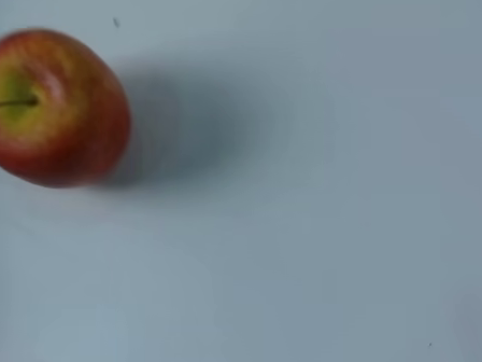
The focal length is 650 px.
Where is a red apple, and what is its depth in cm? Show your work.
Position in the image: (47, 107)
Endpoints: (16, 176), (82, 44)
Span in the image = √((82 - 16)² + (176 - 44)²) = 148 px
True span ≈ 7.5 cm
Distance = focal length × true span / span in the image = 650 × 7.5 / 148 = 32.9 cm
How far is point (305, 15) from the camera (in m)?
0.418
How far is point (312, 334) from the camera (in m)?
0.384
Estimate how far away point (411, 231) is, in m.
0.393
